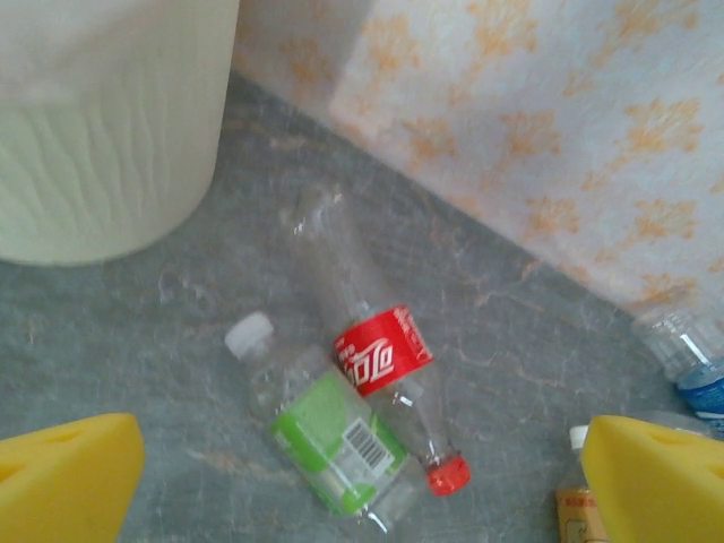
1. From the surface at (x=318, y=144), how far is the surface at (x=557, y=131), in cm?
21.7 cm
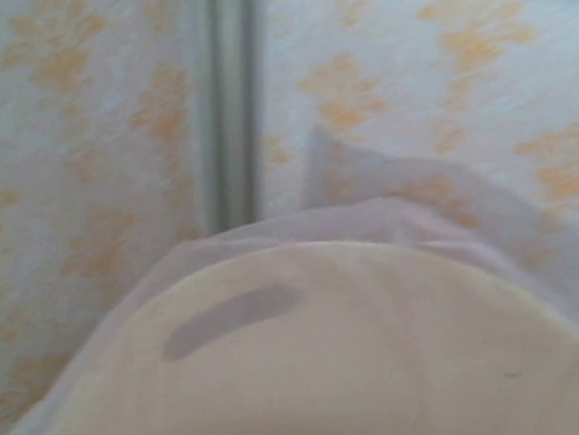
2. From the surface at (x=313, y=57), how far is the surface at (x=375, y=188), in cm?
9.6 cm
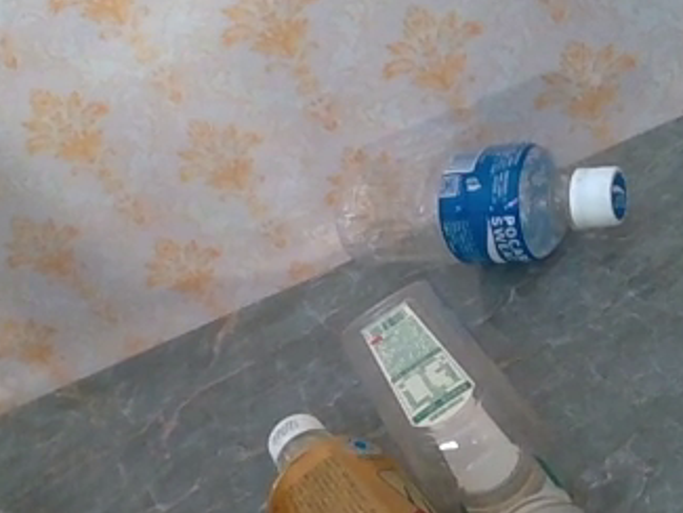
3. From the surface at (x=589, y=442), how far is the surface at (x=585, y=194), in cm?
12.6 cm
